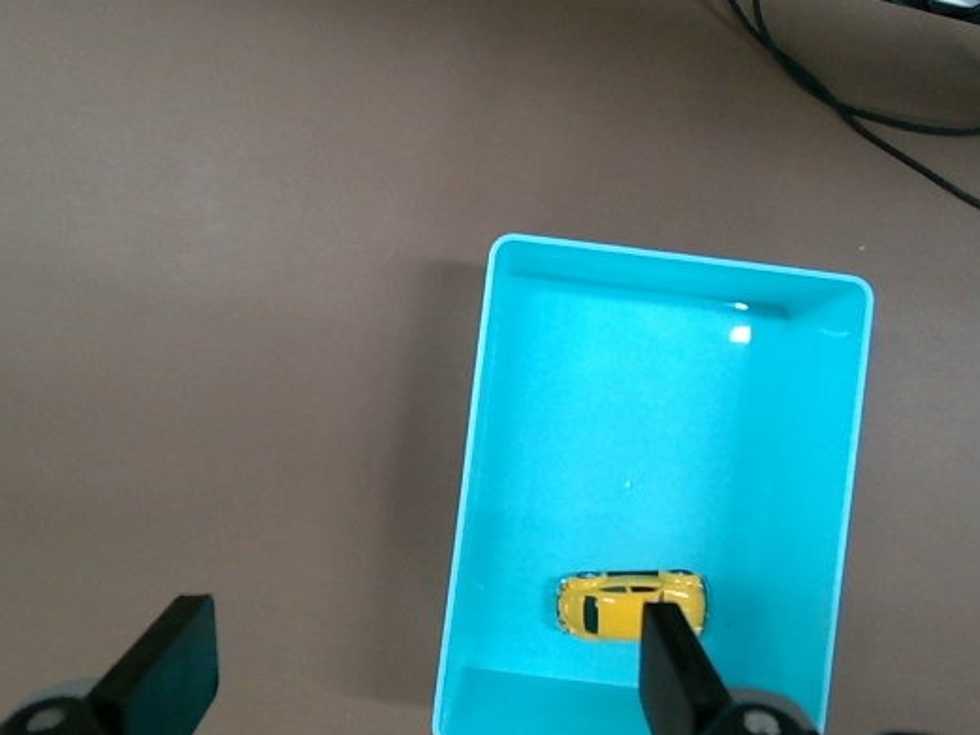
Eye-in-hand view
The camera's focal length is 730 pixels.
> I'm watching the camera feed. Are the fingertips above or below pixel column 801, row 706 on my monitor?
above
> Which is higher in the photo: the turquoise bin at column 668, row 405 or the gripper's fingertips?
the turquoise bin at column 668, row 405
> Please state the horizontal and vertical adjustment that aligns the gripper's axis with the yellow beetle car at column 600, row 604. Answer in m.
right 0.097 m, down 0.156 m
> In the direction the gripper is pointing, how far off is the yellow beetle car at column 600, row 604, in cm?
~32.9 cm
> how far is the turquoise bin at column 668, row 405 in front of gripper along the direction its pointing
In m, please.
~0.383 m
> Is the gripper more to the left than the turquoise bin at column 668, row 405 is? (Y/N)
Y
